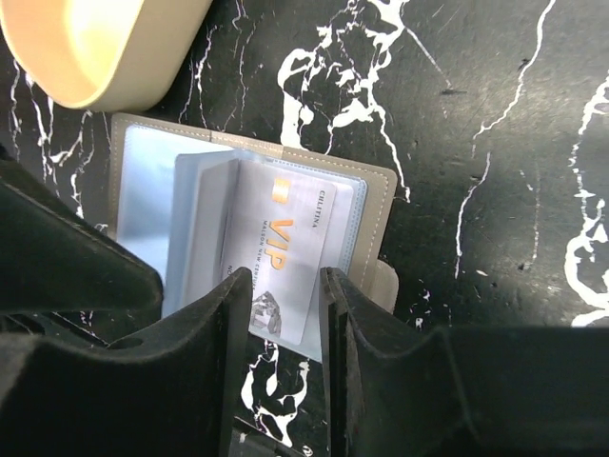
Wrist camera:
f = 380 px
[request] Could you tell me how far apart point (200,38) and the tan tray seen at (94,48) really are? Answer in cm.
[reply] 7.7 cm.
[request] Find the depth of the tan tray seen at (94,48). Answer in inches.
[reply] 8.9 in.
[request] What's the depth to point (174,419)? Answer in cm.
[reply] 6.1 cm.
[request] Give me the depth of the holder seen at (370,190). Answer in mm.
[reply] 167 mm.
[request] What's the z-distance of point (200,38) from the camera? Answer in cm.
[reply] 20.1 cm.
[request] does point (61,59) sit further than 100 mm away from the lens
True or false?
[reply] True.
